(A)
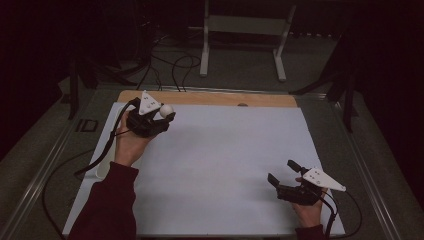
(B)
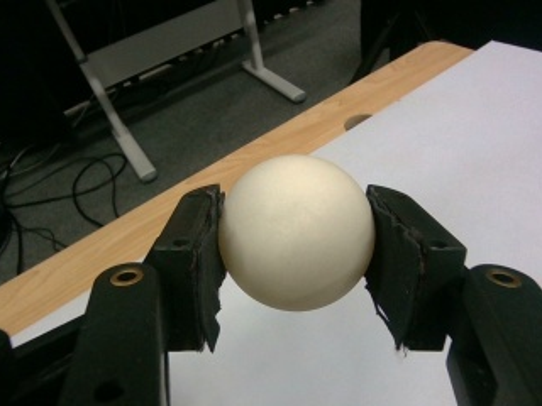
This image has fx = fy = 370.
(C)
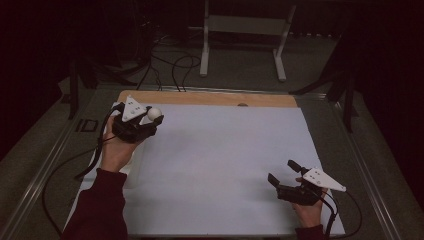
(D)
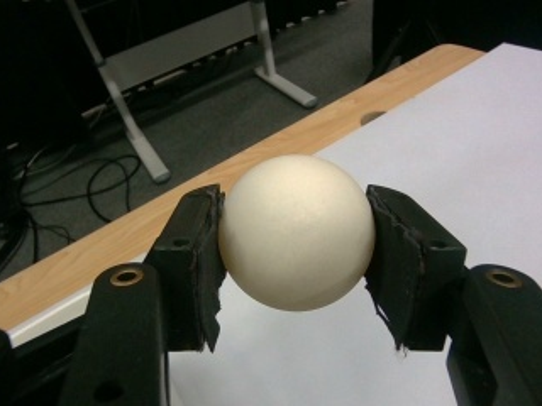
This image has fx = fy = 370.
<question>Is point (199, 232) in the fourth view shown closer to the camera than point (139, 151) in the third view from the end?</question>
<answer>yes</answer>
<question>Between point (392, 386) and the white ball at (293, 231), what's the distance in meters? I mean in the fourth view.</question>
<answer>0.23 meters</answer>
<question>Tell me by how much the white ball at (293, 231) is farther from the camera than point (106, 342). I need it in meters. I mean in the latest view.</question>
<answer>0.03 meters</answer>
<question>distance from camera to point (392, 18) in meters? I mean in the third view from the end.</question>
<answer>1.41 meters</answer>
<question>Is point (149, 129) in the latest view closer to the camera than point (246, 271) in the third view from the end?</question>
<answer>no</answer>
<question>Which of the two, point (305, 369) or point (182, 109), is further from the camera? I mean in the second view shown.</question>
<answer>point (182, 109)</answer>
